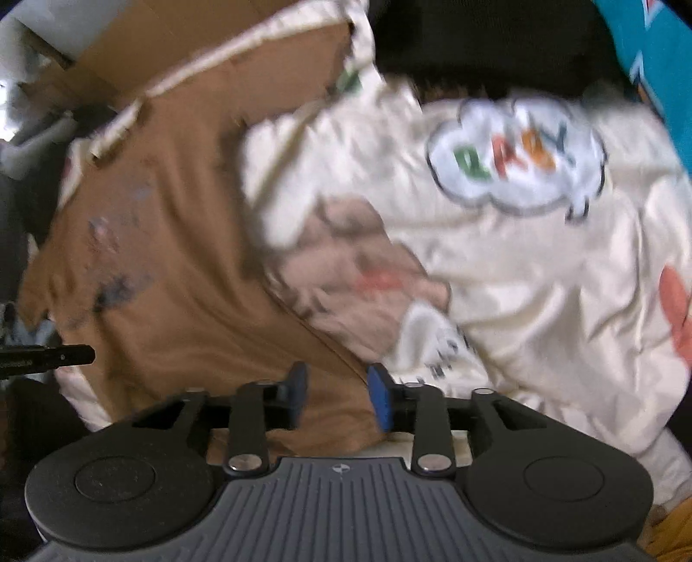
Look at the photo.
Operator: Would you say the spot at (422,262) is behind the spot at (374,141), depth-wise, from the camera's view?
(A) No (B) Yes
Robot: A
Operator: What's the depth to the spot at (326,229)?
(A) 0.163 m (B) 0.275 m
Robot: B
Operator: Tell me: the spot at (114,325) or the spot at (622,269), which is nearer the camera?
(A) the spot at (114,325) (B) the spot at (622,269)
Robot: B
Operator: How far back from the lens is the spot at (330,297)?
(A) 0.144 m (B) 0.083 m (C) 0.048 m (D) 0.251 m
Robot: D
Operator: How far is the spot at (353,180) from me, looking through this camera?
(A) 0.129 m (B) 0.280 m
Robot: B
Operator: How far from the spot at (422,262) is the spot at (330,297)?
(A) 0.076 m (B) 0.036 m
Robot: A
